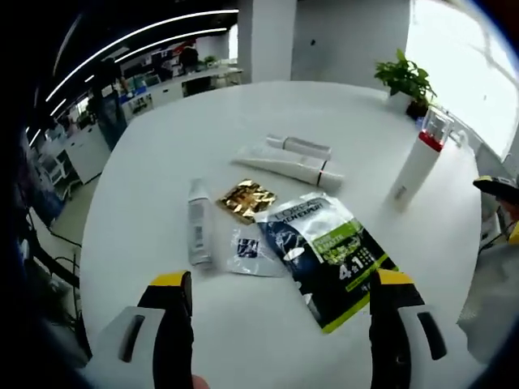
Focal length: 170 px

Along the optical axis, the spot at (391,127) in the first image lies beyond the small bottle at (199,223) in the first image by 0.306 meters.
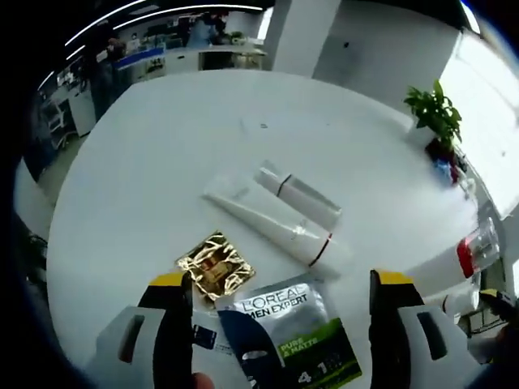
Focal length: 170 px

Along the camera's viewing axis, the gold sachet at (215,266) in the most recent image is 0.160 meters out.
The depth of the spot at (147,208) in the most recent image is 0.174 meters.
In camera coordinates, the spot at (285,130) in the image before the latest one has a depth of 0.378 meters.
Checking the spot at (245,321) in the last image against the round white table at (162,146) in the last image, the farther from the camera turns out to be the round white table at (162,146) in the last image.
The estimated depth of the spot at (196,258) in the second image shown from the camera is 0.159 meters.
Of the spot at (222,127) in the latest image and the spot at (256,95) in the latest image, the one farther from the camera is the spot at (256,95) in the latest image.
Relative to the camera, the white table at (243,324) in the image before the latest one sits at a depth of 0.129 meters.
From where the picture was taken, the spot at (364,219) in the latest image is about 0.242 meters away.
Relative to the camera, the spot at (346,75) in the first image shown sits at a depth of 1.994 meters.
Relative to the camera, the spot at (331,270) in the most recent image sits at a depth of 0.163 meters.
